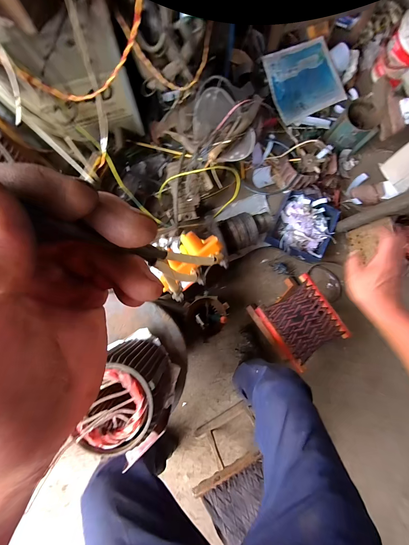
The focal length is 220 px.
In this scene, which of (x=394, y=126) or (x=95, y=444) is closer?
(x=95, y=444)

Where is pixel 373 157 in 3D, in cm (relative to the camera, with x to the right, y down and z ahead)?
(83.8, -57.0, 110.0)

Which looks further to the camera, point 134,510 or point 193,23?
point 193,23

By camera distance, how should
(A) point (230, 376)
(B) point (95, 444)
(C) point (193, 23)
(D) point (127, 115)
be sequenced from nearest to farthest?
(B) point (95, 444) → (C) point (193, 23) → (D) point (127, 115) → (A) point (230, 376)

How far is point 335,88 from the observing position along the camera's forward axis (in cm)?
104.4

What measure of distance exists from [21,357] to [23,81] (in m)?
0.79

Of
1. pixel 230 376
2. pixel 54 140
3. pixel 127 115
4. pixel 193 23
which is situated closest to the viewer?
pixel 193 23

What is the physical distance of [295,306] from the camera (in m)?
0.82

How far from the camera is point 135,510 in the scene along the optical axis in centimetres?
47.8

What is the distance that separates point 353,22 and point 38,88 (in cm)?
143.0

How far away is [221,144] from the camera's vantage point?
75.1 cm

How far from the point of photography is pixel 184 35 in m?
0.59

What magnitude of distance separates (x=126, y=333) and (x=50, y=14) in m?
0.78

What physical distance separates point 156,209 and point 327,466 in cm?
99.8

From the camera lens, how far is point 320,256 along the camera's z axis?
0.94m

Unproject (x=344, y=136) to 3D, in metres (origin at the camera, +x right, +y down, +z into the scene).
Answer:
(0.622, -0.604, 0.989)

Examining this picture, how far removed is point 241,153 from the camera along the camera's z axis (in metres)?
0.77

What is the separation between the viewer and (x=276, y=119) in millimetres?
1016

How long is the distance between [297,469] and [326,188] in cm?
105.8

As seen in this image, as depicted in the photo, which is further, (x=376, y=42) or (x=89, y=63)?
(x=376, y=42)

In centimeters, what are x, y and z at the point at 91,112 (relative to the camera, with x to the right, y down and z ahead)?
(-41.3, -58.6, 81.2)

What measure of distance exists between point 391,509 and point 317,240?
1.13m

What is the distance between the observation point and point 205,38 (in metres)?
0.63
